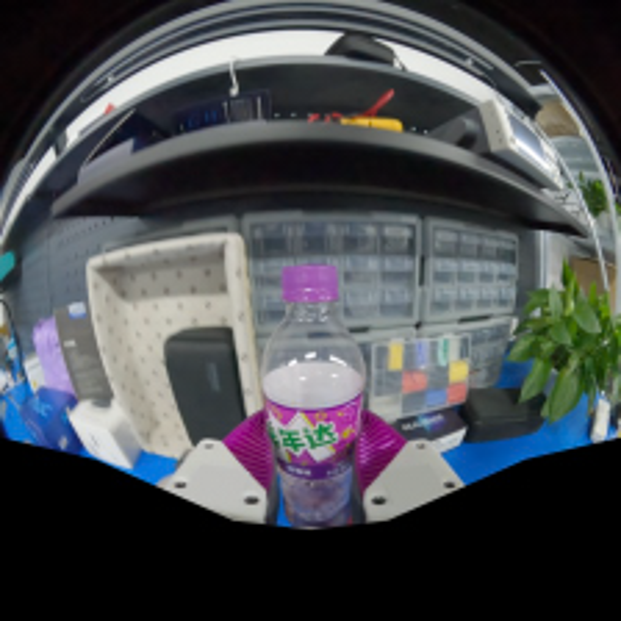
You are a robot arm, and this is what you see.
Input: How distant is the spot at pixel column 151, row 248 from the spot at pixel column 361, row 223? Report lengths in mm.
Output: Approx. 289 millimeters
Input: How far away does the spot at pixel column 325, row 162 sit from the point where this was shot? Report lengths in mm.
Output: Approx. 264 millimeters
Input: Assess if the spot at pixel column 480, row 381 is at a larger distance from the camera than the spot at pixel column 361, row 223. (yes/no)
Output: Yes
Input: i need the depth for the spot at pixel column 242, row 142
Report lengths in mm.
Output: Approx. 181 millimeters
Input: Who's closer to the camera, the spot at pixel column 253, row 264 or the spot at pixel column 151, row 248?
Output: The spot at pixel column 151, row 248
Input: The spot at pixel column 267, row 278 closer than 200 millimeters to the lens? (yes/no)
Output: No
